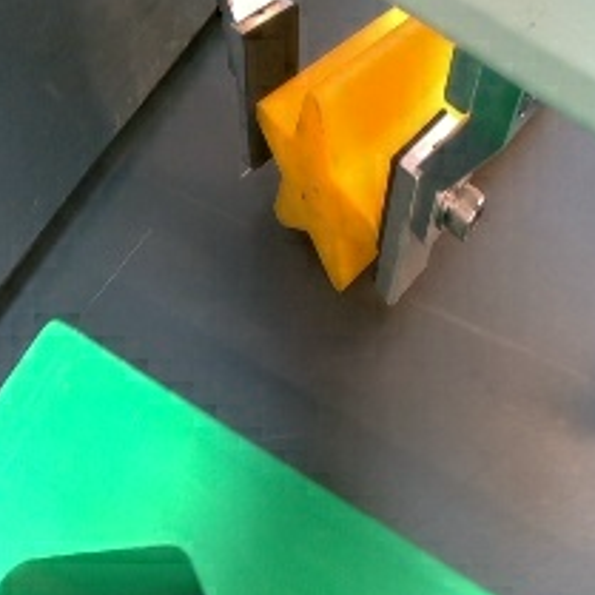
The camera is separated from point (58, 317) by 15.0 centimetres.
The camera sees point (345, 226) at a depth of 13.2 centimetres.
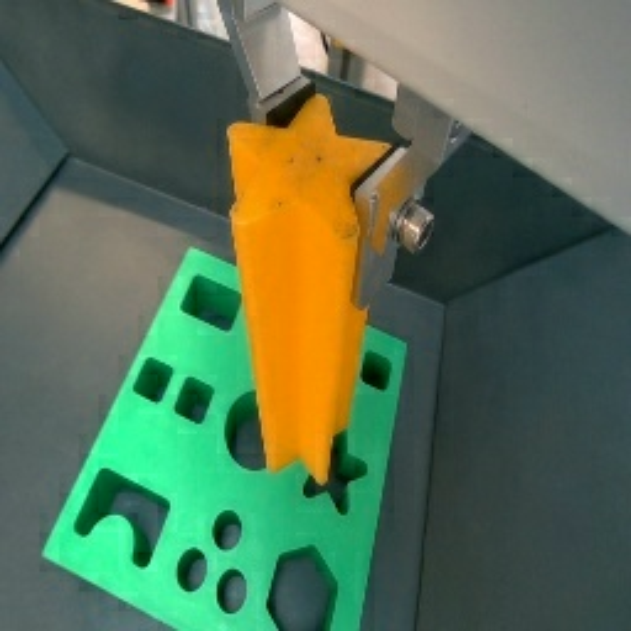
The camera is separated from point (430, 321) by 44.5 centimetres.
The camera sees point (587, 289) at a depth of 34.2 centimetres.
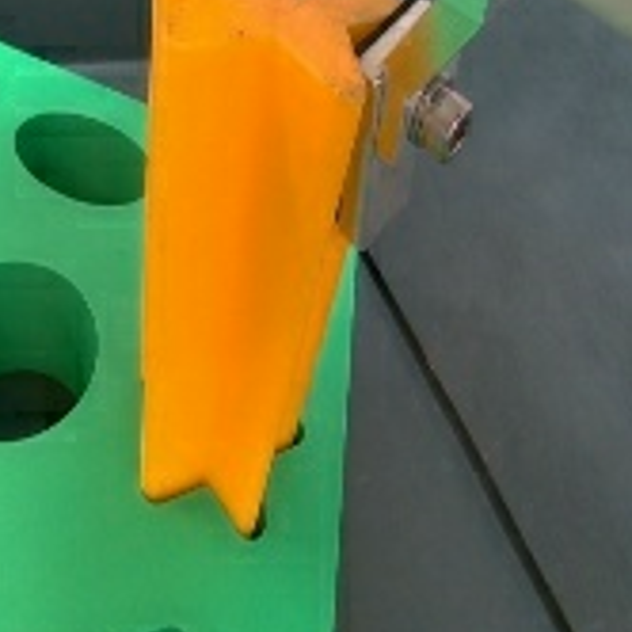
The camera is separated from point (439, 55) by 10.6 centimetres.
The camera sees point (119, 317) at a depth of 20.0 centimetres.
